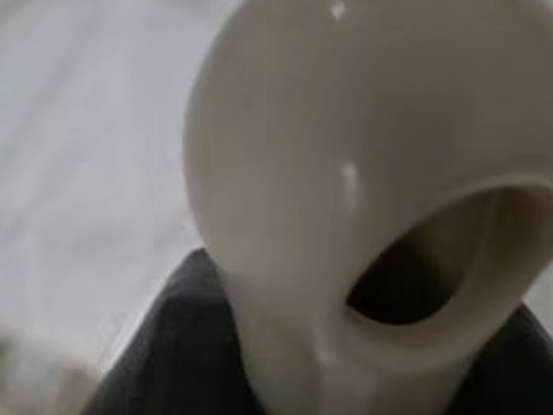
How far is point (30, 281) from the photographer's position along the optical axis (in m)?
0.720

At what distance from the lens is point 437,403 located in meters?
0.066

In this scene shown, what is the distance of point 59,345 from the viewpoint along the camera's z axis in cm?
70.4

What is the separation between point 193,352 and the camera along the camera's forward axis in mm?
65

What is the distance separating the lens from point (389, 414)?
2.49 inches

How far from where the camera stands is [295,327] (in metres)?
0.059

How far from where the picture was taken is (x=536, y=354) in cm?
7.0

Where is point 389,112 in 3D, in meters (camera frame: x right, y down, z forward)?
(0.011, -0.009, 0.071)

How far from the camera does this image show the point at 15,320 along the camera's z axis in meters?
0.718

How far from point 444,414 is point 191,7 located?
74.3cm

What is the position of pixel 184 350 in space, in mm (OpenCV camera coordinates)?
(-8, 13, 65)

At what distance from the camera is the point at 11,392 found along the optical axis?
71.2cm

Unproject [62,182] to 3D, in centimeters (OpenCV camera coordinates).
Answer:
(-21.7, -2.5, 73.3)
